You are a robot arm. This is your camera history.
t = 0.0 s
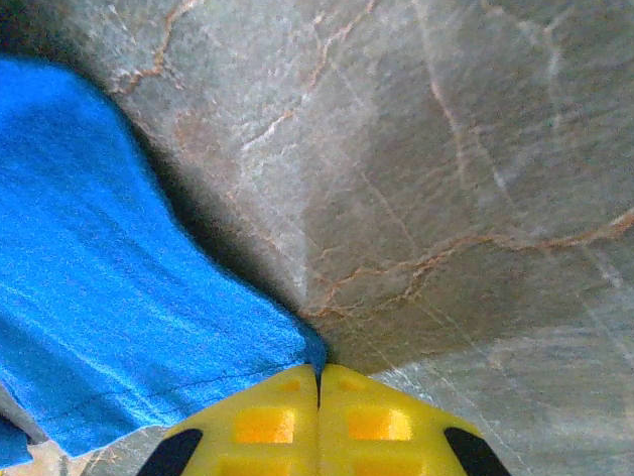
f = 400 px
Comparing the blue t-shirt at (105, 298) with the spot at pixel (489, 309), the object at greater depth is the blue t-shirt at (105, 298).
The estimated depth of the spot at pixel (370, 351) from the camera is 8.2 centimetres.
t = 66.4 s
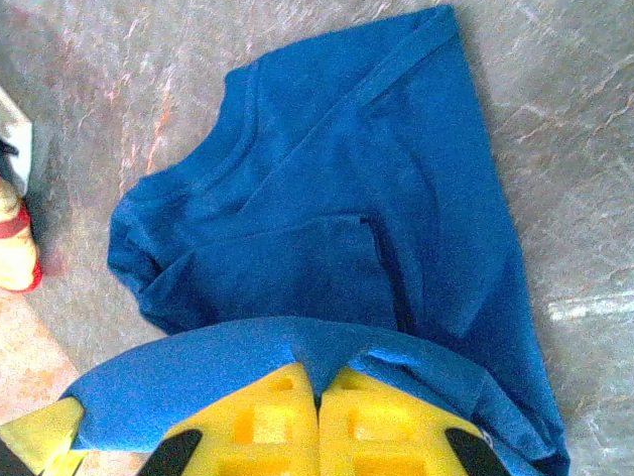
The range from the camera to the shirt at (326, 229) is 20.5 centimetres.
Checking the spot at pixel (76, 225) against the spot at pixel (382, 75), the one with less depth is the spot at pixel (382, 75).
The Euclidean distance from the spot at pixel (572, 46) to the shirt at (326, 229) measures 12.5 centimetres.
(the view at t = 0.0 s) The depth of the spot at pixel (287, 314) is 8.5 centimetres.
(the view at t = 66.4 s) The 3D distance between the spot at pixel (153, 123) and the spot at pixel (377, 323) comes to 18.9 centimetres.
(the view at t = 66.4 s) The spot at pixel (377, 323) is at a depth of 21.0 centimetres.
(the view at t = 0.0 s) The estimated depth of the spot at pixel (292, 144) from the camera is 6.1 centimetres.
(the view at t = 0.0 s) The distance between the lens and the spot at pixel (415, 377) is 8.2 centimetres.
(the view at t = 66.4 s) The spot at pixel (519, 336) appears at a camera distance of 17.2 centimetres.
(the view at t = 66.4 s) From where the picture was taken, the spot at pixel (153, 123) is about 25.5 centimetres away.
